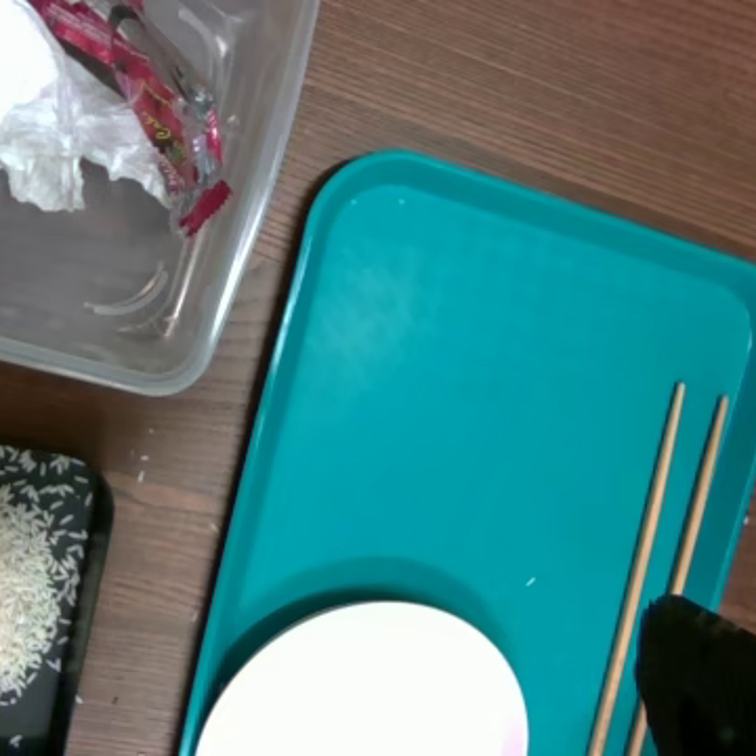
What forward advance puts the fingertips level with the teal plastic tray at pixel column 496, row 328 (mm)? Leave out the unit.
279
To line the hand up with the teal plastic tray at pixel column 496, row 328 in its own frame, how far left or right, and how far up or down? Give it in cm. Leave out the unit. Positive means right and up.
(+10.0, -6.7)
